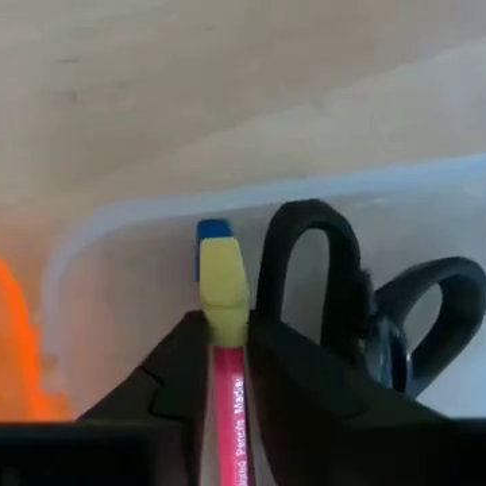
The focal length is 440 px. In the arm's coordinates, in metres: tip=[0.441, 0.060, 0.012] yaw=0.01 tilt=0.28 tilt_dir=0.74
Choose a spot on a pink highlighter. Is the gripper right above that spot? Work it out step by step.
Pink highlighter: at (223, 281)
Spot straight below the gripper: (223, 323)
Gap right in the image ≈ -0.004 m
Gap up in the image ≈ 0.014 m
Image right, in the arm's axes = (cos(yaw), sin(yaw)) = (cos(0.01), sin(0.01)) = (1.000, 0.010)
Image up, in the arm's axes = (-sin(yaw), cos(yaw)) = (-0.010, 1.000)
Move = gap right · image right + gap up · image up = -0.004 · (1.000, 0.010) + 0.014 · (-0.010, 1.000) = (-0.004, 0.014) m
Target = tip + move = (0.441, 0.060) + (-0.004, 0.014) = (0.437, 0.074) m
Length of the move = √((-0.004)² + 0.014²) = 0.015 m
Lined up (within 0.02 m)? 0.015 < 0.02, so yes
